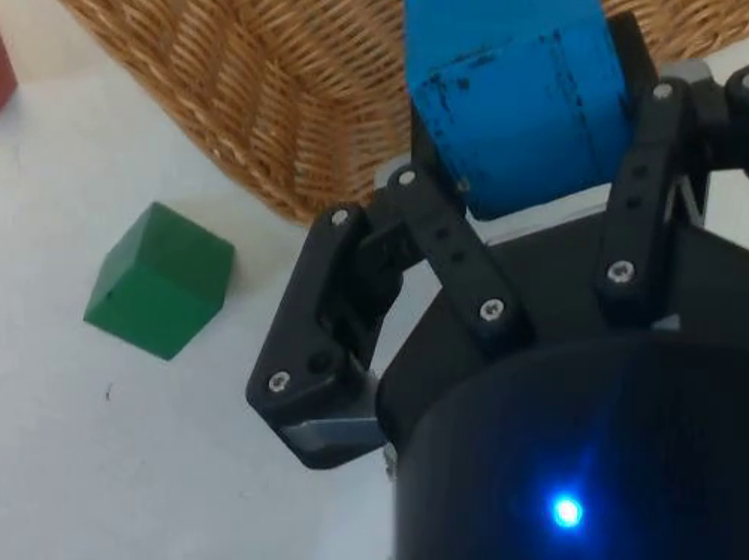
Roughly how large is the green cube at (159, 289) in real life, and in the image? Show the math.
Actual span ~ 6.8 cm
Edge pixels: (132, 343), (193, 222)
Apparent span = sqrt((193 - 132)**2 + (343 - 222)**2) = 136 px
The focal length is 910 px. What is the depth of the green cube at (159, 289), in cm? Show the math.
Distance from the camera = focal length * actual span / apparent span = 910 * 6.8 / 136 = 45.5 cm
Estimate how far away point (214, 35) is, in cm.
38.1
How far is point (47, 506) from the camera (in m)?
0.62
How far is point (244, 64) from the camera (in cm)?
39.3
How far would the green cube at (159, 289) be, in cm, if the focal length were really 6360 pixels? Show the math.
Distance from the camera = focal length * actual span / apparent span = 6360 * 6.8 / 136 = 318.0 cm
